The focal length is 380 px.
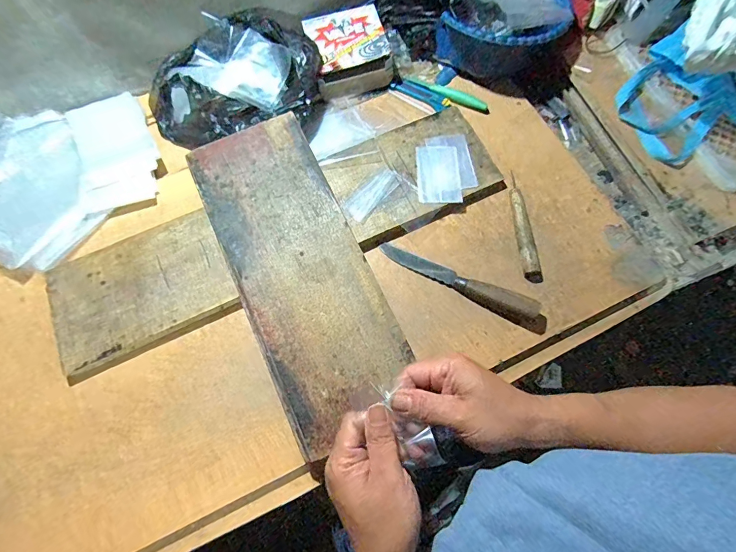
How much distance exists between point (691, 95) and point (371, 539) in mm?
823

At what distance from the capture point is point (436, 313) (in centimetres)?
56.4

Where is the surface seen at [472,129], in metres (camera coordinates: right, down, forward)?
(0.178, -0.251, 0.650)

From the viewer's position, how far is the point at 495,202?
62.3 cm

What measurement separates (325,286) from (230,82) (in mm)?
397

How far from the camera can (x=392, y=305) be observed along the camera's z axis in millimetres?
566

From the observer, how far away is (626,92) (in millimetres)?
657

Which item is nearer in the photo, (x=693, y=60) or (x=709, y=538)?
(x=709, y=538)

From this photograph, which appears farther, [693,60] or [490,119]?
[490,119]

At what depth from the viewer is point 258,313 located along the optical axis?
0.522 m

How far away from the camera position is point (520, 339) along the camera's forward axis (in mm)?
545

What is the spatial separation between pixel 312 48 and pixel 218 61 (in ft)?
0.554

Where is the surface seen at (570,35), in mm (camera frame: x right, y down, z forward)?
(356, -422, 668)

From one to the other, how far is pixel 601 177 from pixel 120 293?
80.0 centimetres

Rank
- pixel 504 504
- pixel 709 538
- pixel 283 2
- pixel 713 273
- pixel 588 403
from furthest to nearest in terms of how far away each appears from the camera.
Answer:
1. pixel 283 2
2. pixel 713 273
3. pixel 588 403
4. pixel 504 504
5. pixel 709 538

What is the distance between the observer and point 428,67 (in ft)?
2.388

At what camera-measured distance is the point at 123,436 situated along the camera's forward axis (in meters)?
0.510

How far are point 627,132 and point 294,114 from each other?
1.821 feet

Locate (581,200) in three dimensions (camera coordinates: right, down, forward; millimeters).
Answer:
(345, -123, 616)

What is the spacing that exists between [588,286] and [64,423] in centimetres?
76.6

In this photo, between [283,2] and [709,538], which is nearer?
[709,538]

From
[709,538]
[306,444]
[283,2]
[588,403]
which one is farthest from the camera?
[283,2]

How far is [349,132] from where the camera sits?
2.177 feet
